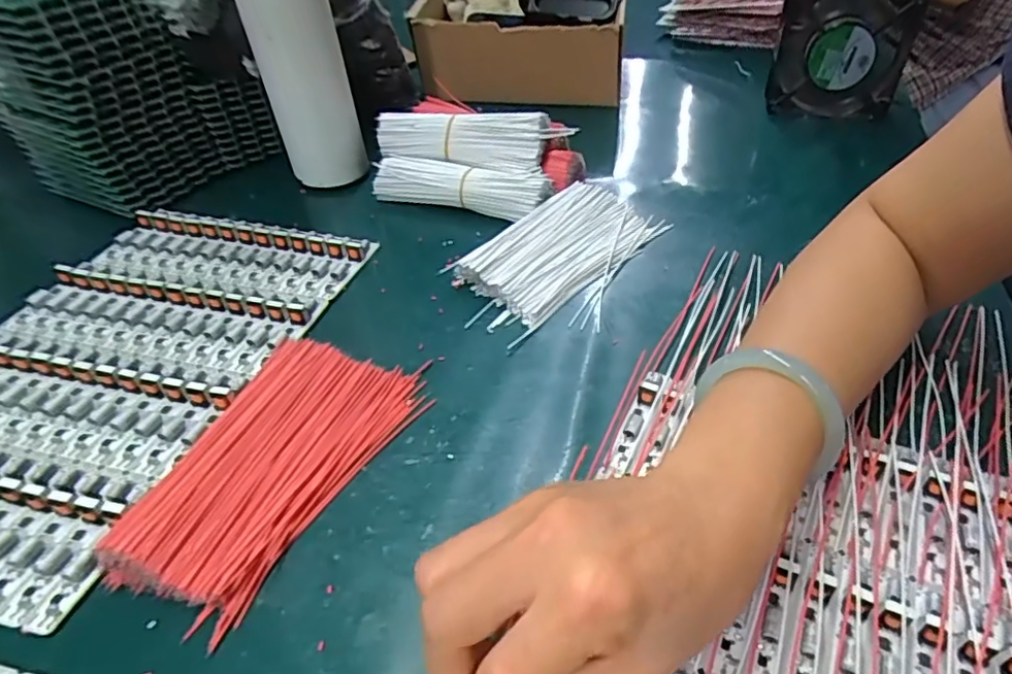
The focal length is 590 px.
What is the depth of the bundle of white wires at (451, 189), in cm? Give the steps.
Endpoints: (373, 176), (544, 200)
Actual size ≈ 14.0 cm
Apparent size = √((544 − 373)² + (200 − 176)²) = 173 px
Depth = focal length × actual size ÷ apparent size = 590 × 14.0 ÷ 173 = 47.7 cm
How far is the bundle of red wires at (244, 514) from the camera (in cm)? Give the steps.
Endpoints: (429, 363), (189, 637)
Actual size ≈ 18.7 cm
Apparent size = √((429 − 189)² + (637 − 363)²) = 364 px
Depth = focal length × actual size ÷ apparent size = 590 × 18.7 ÷ 364 = 30.3 cm
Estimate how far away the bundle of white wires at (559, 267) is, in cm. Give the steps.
Endpoints: (490, 326), (644, 216)
Actual size ≈ 13.8 cm
Apparent size = √((644 − 490)² + (326 − 216)²) = 189 px
Depth = focal length × actual size ÷ apparent size = 590 × 13.8 ÷ 189 = 43.1 cm
